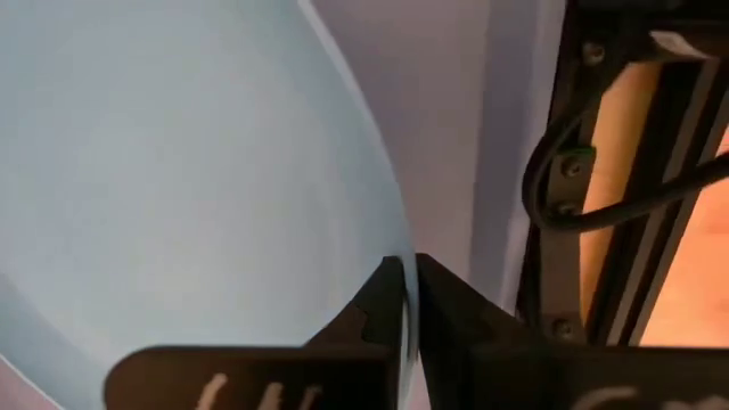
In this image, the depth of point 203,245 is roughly 17.1 cm.
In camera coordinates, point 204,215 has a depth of 16.5 cm.
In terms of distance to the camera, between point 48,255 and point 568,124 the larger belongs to point 48,255.
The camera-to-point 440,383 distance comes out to 7.4 cm.
